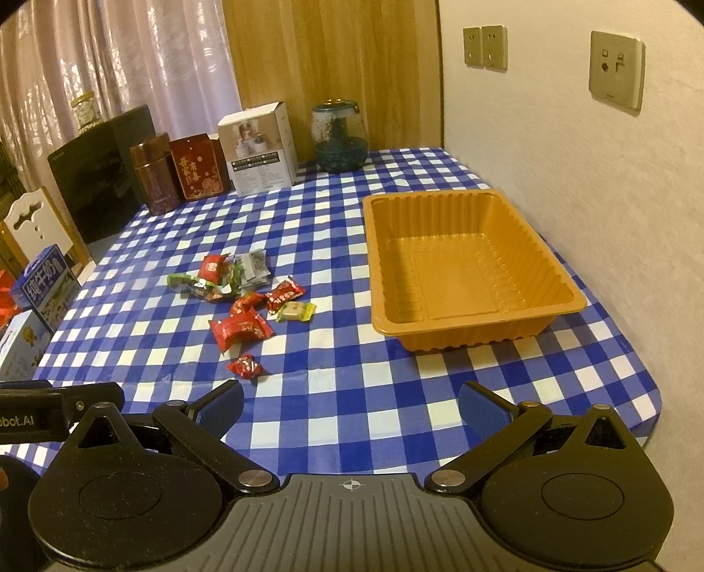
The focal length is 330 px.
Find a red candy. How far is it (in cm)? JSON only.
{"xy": [247, 326], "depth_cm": 36.6}
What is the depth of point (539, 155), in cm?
42.2
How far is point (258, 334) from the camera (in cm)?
37.3
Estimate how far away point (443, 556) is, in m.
0.037
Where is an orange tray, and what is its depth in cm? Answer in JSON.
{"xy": [460, 271], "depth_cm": 42.7}
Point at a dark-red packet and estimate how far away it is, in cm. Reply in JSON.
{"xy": [287, 291], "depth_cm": 42.3}
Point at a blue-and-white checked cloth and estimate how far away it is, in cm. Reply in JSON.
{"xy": [343, 400], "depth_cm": 30.7}
